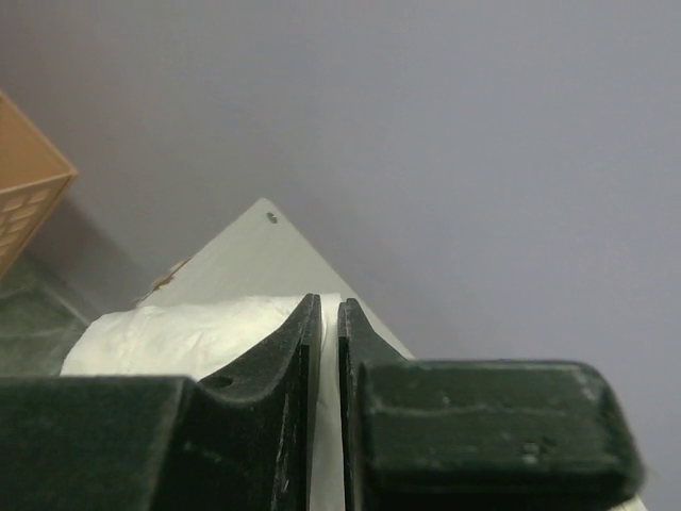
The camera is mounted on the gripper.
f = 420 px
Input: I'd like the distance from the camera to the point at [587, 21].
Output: Around 0.329 metres.
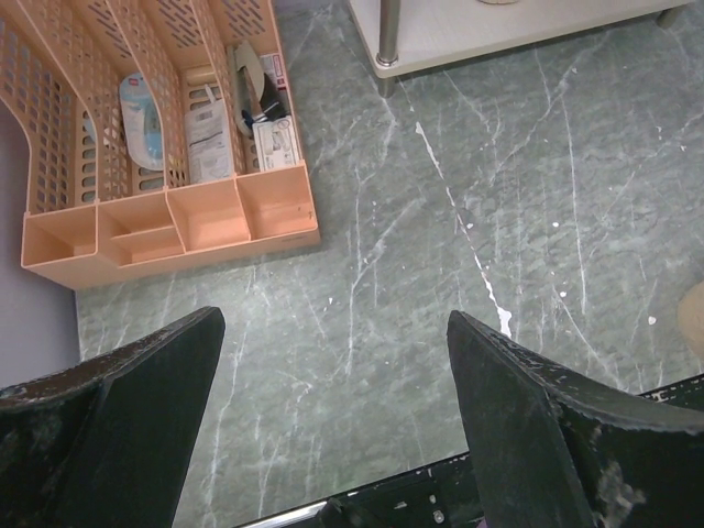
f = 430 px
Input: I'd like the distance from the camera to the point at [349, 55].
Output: Around 0.669 metres.
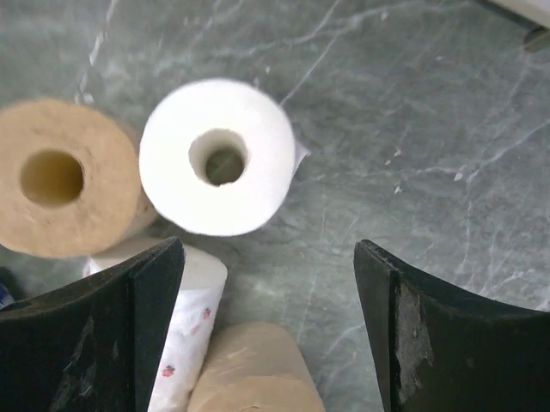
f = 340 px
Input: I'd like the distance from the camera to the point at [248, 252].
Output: Around 0.351 metres.
